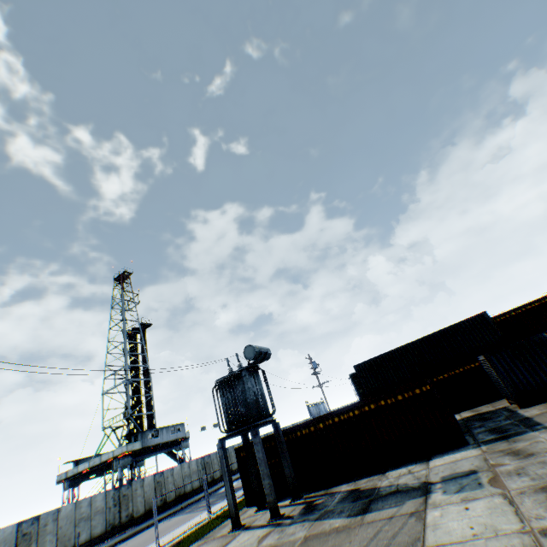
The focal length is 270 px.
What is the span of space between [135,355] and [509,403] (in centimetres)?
4841

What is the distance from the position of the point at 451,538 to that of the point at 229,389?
1126 centimetres

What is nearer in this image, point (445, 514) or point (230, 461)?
point (445, 514)

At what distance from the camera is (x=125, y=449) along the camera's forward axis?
30.3 metres

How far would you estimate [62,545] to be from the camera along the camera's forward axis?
65.9 ft

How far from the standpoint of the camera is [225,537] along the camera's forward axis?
38.3 ft

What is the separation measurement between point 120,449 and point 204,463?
9.88 meters

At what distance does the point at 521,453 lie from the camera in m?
8.88

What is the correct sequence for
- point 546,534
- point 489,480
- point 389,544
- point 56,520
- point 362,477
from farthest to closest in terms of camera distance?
point 56,520 → point 362,477 → point 489,480 → point 389,544 → point 546,534

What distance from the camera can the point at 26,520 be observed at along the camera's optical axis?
63.1ft

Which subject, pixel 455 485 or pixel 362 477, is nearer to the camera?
pixel 455 485

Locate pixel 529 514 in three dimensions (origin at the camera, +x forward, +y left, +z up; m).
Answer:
(5.70, -5.33, -5.01)

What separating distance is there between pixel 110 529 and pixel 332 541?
25570 mm

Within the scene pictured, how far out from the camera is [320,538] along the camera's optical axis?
26.9ft

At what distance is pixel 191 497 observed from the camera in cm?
2983

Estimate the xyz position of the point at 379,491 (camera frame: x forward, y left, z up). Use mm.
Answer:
(10227, -3947, -8165)

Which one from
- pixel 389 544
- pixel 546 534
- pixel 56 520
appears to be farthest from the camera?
pixel 56 520

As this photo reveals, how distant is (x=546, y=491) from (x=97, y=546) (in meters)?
29.3

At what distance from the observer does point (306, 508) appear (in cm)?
1151

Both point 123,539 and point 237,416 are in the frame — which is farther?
point 123,539

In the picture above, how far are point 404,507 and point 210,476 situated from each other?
108 feet

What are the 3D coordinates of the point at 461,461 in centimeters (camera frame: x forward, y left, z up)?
(1012, -697, -697)

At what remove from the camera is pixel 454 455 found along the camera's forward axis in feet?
36.4
